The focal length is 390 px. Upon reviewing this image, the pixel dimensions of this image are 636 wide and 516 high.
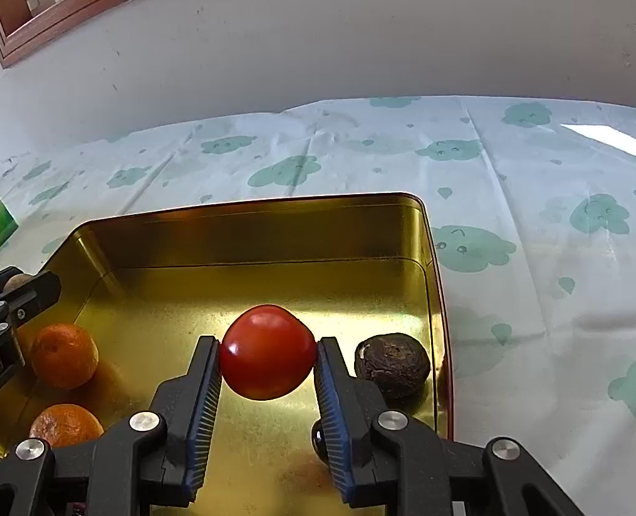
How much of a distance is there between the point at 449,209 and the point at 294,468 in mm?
199

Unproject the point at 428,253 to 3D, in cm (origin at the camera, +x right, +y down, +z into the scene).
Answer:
(5.2, -0.2, 17.4)

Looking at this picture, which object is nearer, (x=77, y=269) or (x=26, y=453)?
(x=26, y=453)

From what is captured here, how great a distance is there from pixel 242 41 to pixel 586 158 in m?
0.502

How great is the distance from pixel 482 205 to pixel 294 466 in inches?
8.38

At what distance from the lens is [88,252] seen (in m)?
0.247

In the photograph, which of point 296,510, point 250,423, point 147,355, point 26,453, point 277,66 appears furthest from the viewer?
point 277,66

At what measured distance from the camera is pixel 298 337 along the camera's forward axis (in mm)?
110

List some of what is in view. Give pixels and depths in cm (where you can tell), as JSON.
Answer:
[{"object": "dark wrinkled fruit", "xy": [393, 364], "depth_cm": 15.5}, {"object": "small dark round fruit", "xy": [319, 441]}, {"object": "red tomato", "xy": [267, 352], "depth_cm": 10.5}, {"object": "gold tray", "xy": [420, 232]}]

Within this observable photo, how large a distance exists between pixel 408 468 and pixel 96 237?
25.9 centimetres

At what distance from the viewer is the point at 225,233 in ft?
0.769

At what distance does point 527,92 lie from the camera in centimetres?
47.9

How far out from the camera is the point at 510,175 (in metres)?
0.284

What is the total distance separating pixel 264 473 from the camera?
14.8cm

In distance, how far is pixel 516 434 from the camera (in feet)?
0.461

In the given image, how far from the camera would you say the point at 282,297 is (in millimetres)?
225

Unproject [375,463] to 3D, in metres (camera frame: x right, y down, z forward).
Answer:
(0.013, 0.042, 0.071)

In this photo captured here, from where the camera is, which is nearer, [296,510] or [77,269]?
[296,510]
